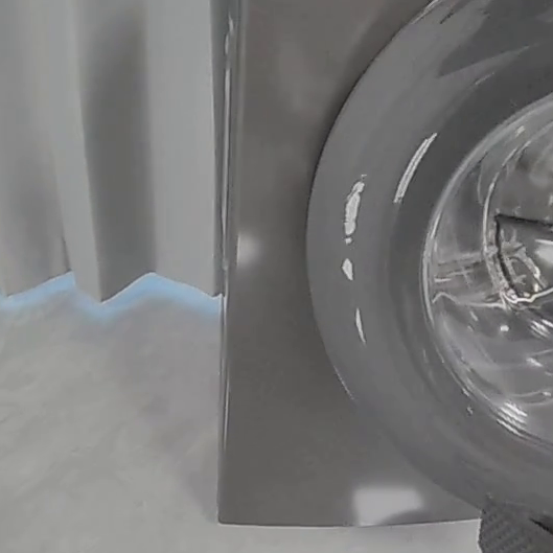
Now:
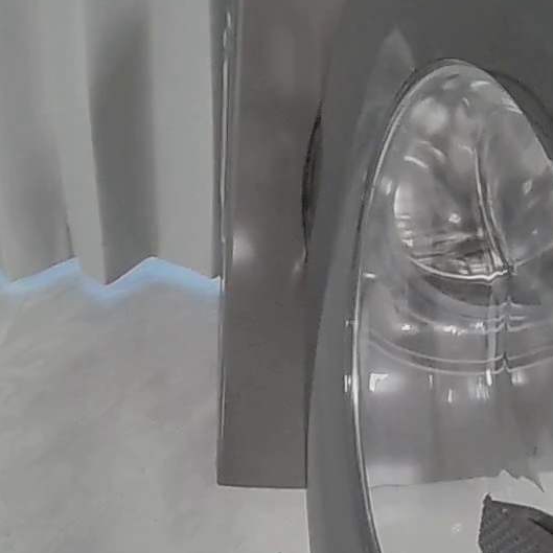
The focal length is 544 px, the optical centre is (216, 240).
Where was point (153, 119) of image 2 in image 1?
[151, 128]
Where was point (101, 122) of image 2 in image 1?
[96, 132]
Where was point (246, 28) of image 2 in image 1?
[250, 38]
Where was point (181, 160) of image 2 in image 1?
[181, 171]
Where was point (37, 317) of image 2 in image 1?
[30, 335]
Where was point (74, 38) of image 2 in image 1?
[67, 43]
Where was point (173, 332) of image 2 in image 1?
[172, 353]
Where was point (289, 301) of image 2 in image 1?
[296, 338]
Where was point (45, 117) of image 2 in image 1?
[38, 126]
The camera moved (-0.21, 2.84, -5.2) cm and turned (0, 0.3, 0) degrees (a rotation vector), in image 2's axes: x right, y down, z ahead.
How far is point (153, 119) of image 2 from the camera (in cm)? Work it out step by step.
In image 1: (151, 128)
Lens distortion: small
Corrected for the turn = (151, 128) rotated by (0, -0.3, 0) degrees = (148, 128)
Disparity in y = 128 - 119 = 9 px, too small to triangulate
Estimated depth ~ 102.9 cm
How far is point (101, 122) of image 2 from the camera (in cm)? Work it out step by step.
In image 1: (96, 132)
Lens distortion: small
Corrected for the turn = (96, 132) rotated by (0, -0.3, 0) degrees = (93, 132)
Disparity in y = 132 - 122 = 10 px
Pixels from centre = 132 - 240 = -108 px
Depth = (focal length * move down - pixels from centre * move ahead) / disparity = (544 * 2.84 - (-108) * (-5.2)) / 10 = (1544.96 - 561.6) / 10 = 983.36 / 10 = 98.3 cm
